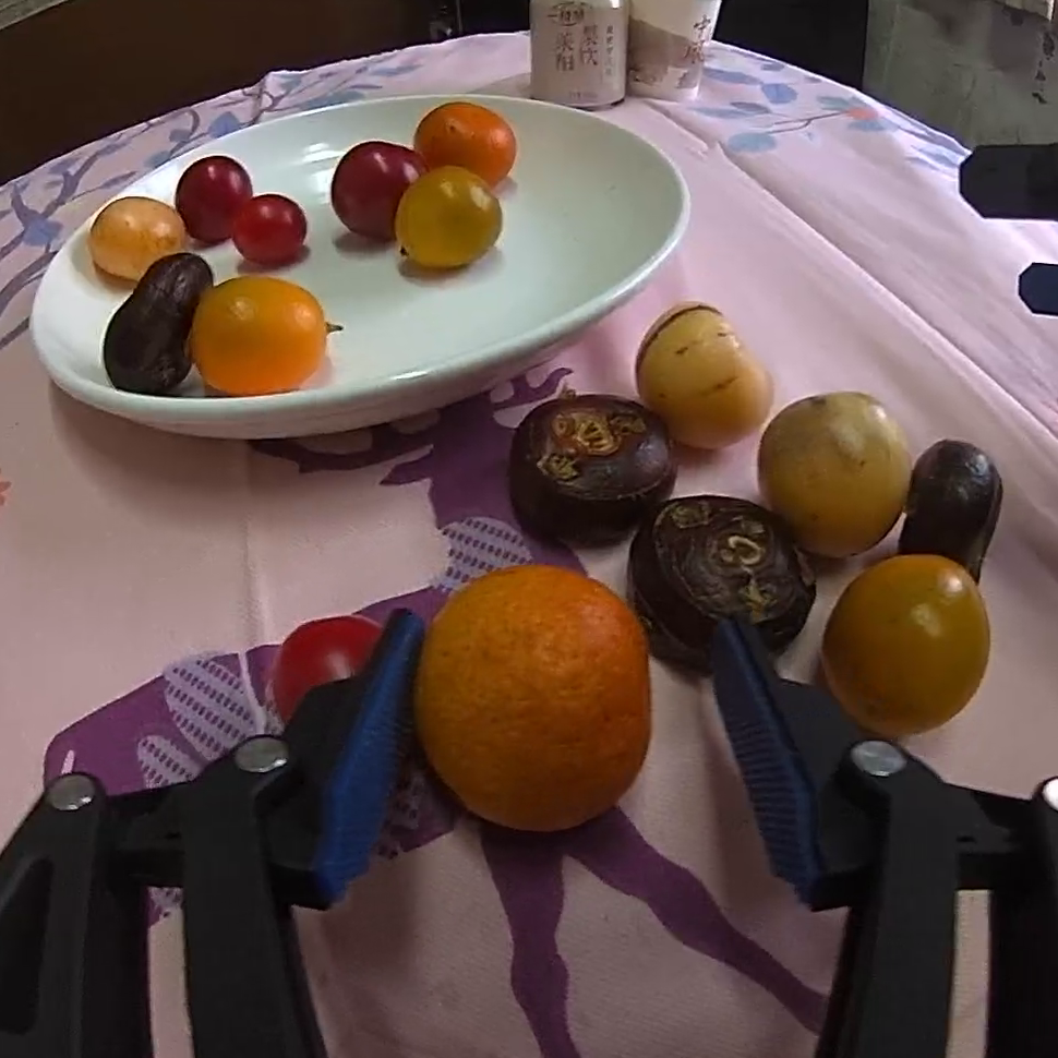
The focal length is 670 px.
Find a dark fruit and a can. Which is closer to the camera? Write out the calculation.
Dark fruit: at (592, 466), depth: about 15.6 cm
Can: at (575, 13), depth: about 34.9 cm
Comparison: 15.6 < 34.9
Closer: dark fruit
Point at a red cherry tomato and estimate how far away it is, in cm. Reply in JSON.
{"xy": [374, 175], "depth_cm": 23.0}
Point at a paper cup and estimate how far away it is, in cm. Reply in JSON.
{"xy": [672, 17], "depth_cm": 36.6}
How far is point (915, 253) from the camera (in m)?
0.268
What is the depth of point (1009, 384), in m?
0.210
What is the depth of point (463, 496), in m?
0.173
